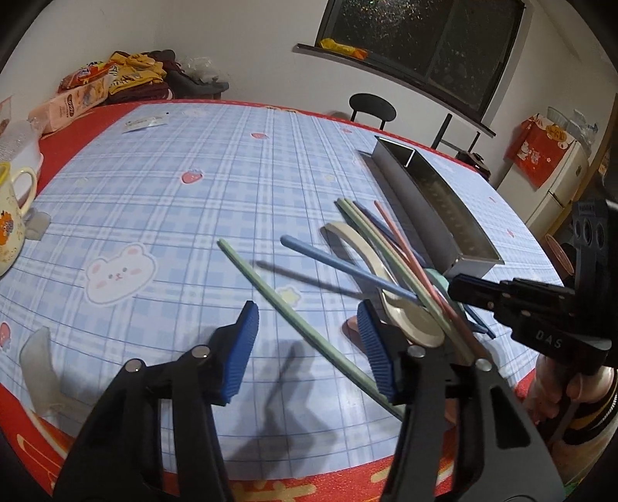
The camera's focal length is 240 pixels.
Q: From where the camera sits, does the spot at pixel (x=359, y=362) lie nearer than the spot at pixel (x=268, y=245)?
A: Yes.
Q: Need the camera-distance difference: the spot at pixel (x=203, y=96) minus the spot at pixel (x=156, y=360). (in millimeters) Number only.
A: 680
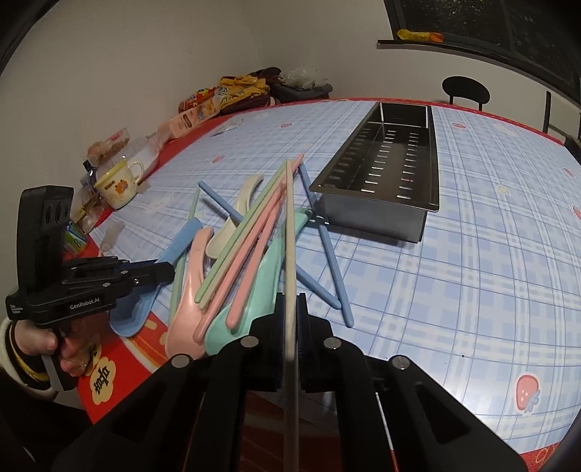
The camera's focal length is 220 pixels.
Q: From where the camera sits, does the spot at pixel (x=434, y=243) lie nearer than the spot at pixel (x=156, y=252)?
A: Yes.
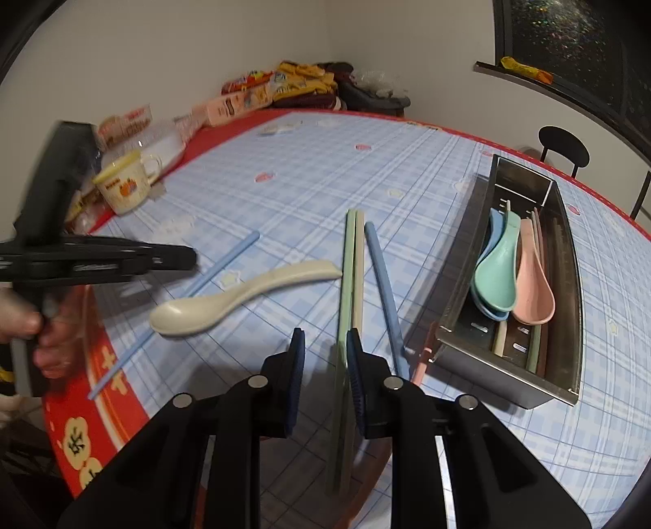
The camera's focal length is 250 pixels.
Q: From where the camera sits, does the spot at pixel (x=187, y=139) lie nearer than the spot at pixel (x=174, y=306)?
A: No.
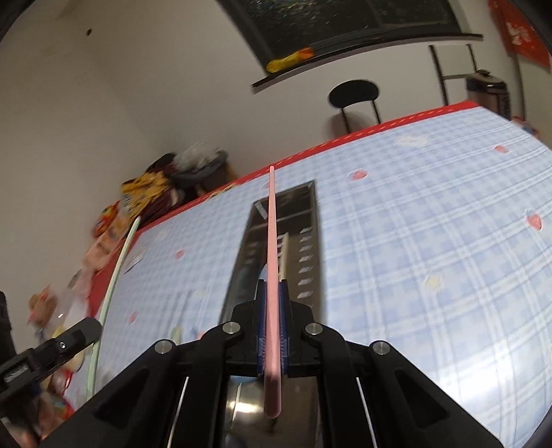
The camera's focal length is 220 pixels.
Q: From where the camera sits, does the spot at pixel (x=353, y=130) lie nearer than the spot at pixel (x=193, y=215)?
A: No.
